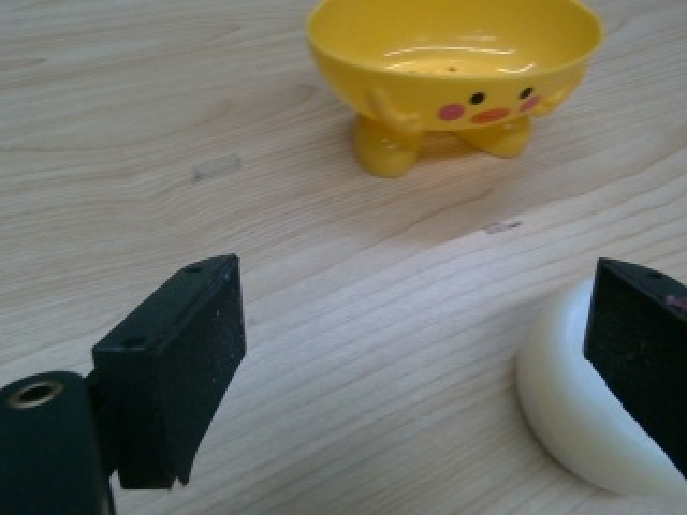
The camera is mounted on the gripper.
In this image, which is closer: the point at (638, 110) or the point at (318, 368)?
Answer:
point at (318, 368)
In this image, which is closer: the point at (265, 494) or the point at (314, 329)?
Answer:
point at (265, 494)
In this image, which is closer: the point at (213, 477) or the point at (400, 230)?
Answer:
point at (213, 477)
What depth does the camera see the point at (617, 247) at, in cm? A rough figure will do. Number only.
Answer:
20
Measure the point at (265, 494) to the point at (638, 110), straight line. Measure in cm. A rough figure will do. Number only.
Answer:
27
